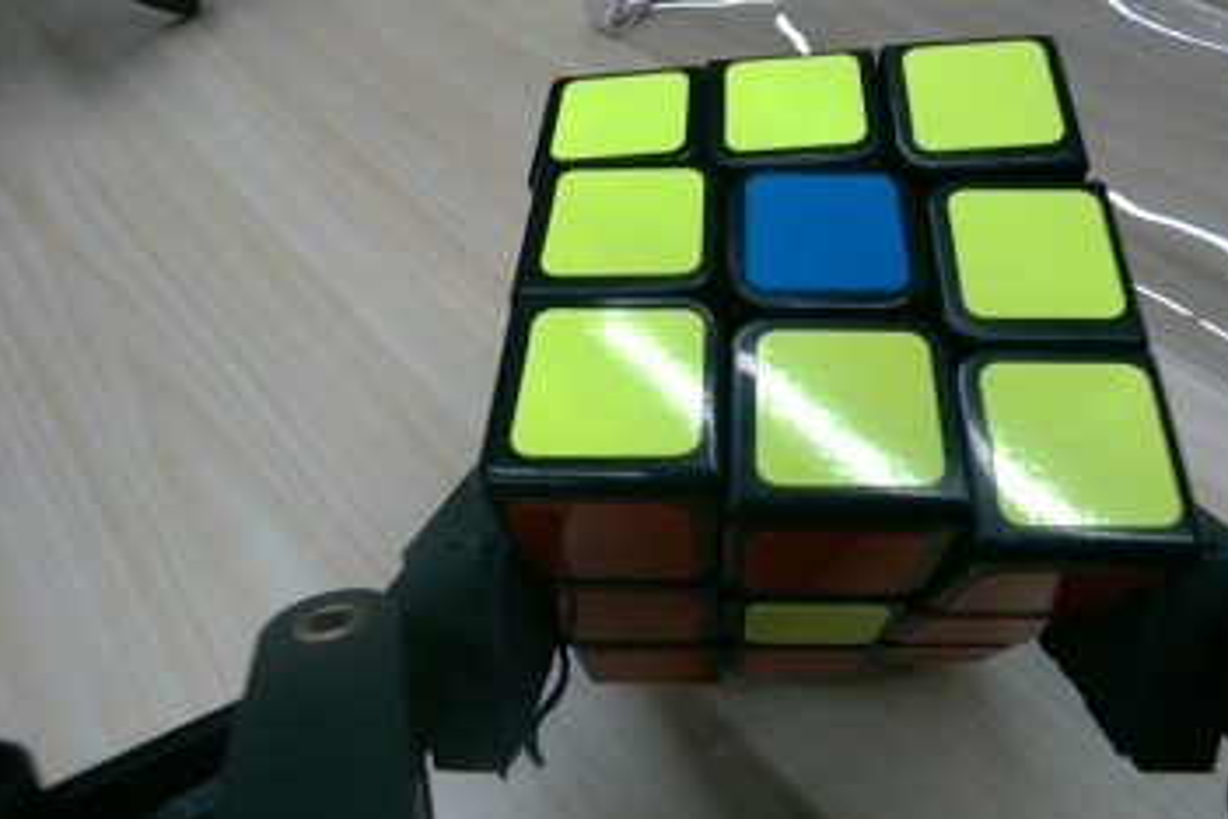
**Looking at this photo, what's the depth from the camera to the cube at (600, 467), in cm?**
About 5.9 centimetres.

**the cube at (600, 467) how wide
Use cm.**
About 1.8 centimetres across.

